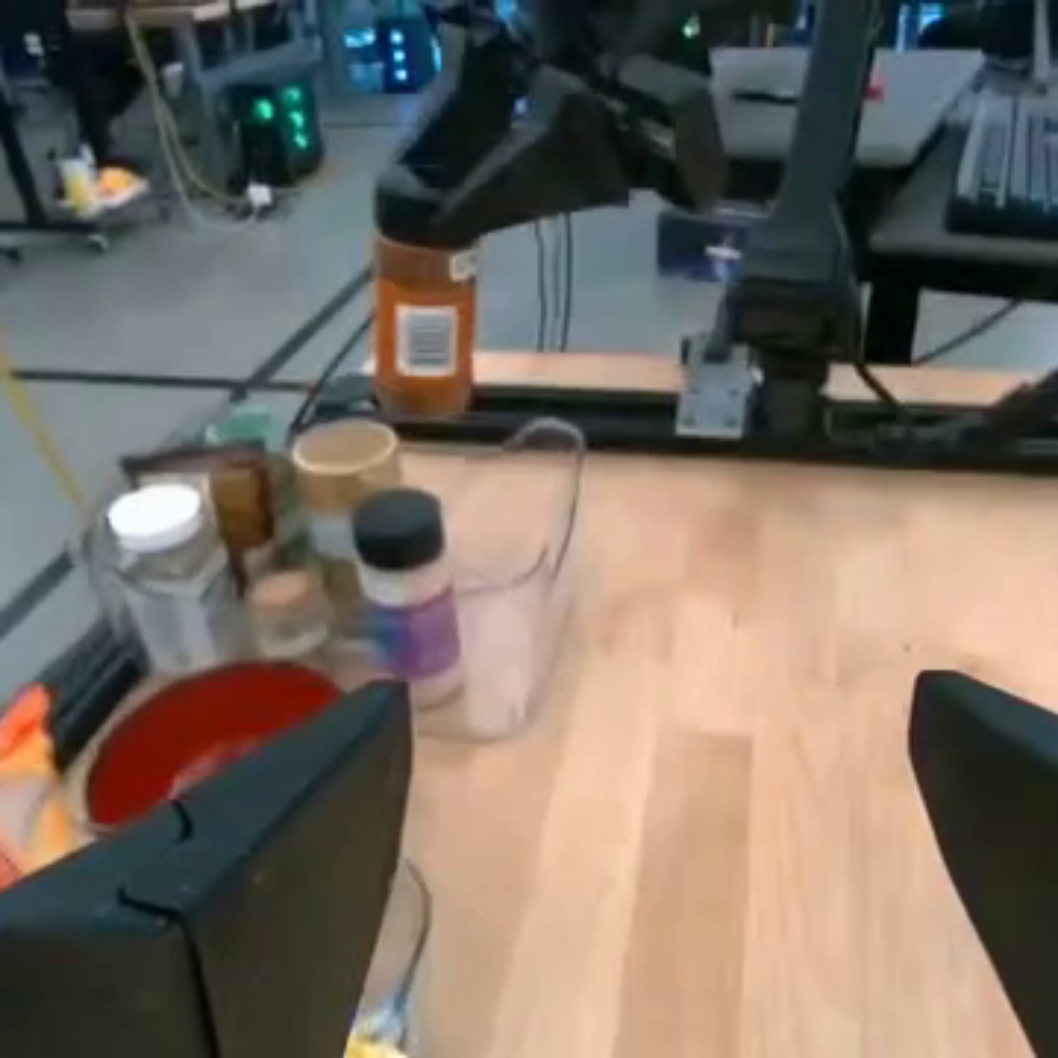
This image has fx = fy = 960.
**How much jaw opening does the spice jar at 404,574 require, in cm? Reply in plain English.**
The real-world width of the spice jar at 404,574 is close to 4.4 centimeters.

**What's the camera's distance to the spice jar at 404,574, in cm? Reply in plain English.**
The distance from the camera to the spice jar at 404,574 is 46.4 centimeters.

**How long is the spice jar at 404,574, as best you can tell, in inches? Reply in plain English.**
The object referred to as the spice jar at 404,574 is roughly 4.6 inches long.

